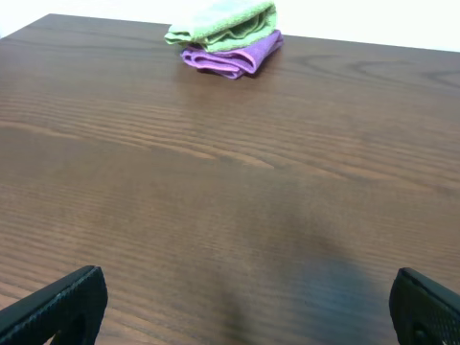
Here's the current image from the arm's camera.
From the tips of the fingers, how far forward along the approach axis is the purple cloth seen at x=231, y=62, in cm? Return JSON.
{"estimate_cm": 38.6}

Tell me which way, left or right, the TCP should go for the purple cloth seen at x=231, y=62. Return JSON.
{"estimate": "left"}

